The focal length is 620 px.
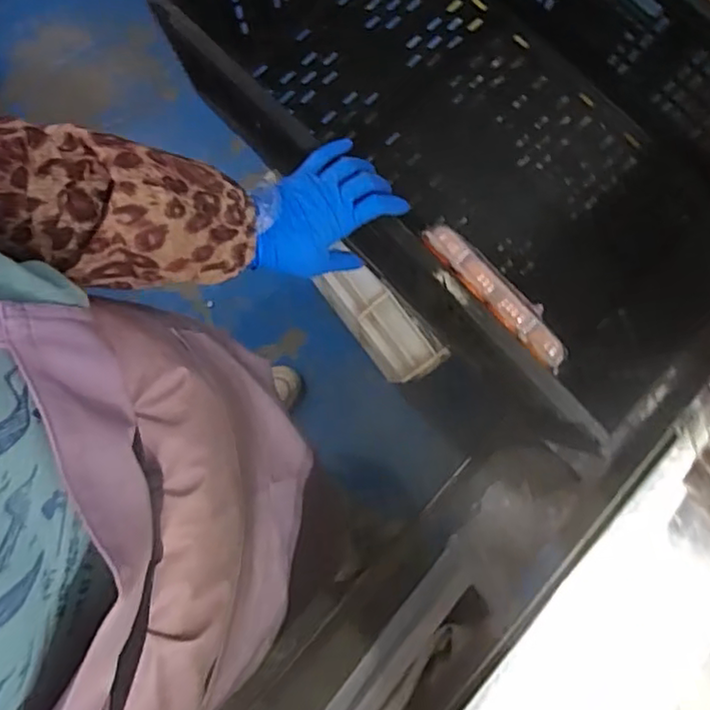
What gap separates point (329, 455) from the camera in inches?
52.50

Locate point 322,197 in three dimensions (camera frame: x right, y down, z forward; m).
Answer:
(-0.026, -0.134, 0.504)

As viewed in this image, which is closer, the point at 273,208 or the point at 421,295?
the point at 273,208

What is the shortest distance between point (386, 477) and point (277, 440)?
0.642 metres

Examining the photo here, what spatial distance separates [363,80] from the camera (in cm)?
75.0

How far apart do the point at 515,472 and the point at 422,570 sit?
25.0 centimetres

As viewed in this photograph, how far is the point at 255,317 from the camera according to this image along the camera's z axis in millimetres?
1326

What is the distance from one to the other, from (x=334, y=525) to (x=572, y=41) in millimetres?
987

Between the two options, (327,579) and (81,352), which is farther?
(327,579)

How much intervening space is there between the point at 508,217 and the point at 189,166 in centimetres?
44.4

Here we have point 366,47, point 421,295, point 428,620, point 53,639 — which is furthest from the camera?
point 428,620

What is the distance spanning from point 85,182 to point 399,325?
42.9 centimetres

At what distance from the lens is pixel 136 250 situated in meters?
0.421

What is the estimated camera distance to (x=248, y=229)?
46.7 cm

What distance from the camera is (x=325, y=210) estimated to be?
50.4 cm

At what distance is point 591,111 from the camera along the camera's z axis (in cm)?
74.9

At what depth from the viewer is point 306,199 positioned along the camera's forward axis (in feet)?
1.645

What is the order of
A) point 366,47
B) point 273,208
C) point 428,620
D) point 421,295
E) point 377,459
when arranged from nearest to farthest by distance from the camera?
point 273,208
point 421,295
point 366,47
point 428,620
point 377,459

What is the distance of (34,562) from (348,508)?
109.6cm

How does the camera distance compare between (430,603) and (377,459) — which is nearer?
(430,603)

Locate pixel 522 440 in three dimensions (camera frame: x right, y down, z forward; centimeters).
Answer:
(32.8, 15.3, 124.8)

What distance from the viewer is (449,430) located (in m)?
1.297

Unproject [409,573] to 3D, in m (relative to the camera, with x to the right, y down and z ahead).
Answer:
(0.104, 0.389, 1.252)
